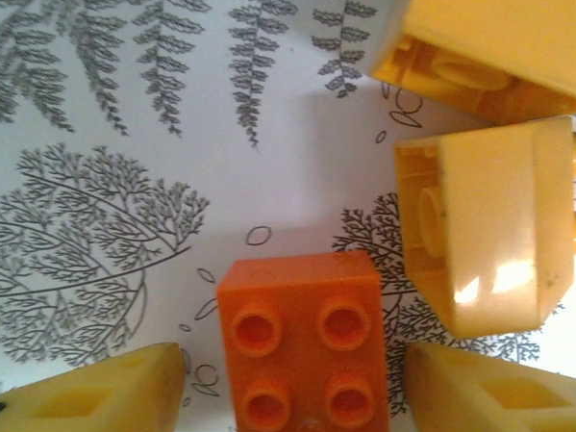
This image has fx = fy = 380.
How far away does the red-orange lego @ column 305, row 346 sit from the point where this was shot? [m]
~0.070 m
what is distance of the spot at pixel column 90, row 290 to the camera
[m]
~0.094 m
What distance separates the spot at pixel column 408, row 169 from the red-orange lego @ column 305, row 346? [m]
~0.040 m
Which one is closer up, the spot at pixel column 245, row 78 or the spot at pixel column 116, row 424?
the spot at pixel column 116, row 424
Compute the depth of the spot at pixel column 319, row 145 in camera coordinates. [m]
~0.084 m
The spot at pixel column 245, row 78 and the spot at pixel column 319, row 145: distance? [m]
~0.022 m
